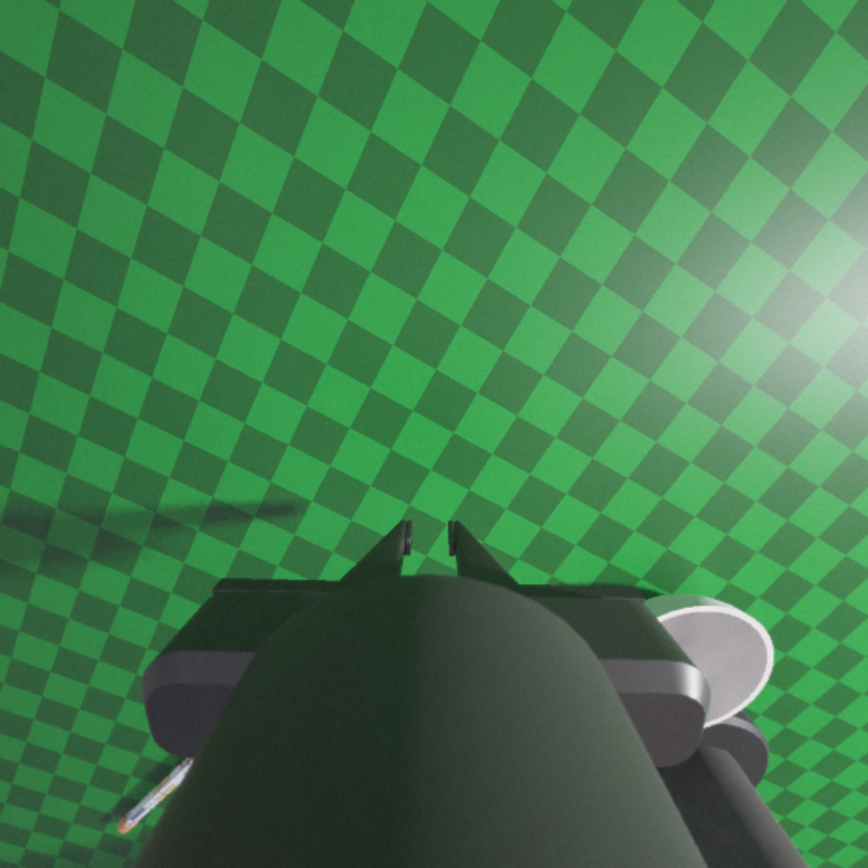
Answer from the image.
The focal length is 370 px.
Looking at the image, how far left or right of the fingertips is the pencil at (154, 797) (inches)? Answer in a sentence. The off-center distance of the pencil at (154, 797) from the gripper centerline is 7.2 inches left.
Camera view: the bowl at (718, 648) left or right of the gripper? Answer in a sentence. In the photo, the bowl at (718, 648) is found to the right of the gripper.
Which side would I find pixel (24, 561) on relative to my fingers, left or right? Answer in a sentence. The lateral correction needed for pixel (24, 561) is to the left.
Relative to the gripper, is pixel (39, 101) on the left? Yes
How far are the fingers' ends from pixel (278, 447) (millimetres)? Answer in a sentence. Pixel (278, 447) sits 87 millimetres from the gripper's fingertips.
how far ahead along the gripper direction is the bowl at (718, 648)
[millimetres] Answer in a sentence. The bowl at (718, 648) lies ahead of the gripper tips, along the gripper axis, by 33 millimetres.
